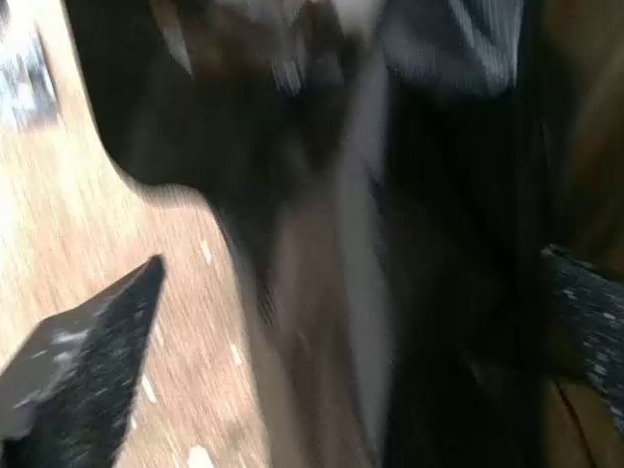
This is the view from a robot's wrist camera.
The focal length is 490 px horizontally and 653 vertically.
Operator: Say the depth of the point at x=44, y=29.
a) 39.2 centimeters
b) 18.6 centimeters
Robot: a
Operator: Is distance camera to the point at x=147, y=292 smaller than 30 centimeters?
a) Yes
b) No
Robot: a
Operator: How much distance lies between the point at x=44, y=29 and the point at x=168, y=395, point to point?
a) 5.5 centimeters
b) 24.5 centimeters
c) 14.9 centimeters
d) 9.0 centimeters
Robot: b
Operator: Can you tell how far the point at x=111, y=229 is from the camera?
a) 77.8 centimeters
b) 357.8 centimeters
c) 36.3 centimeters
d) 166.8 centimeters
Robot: c
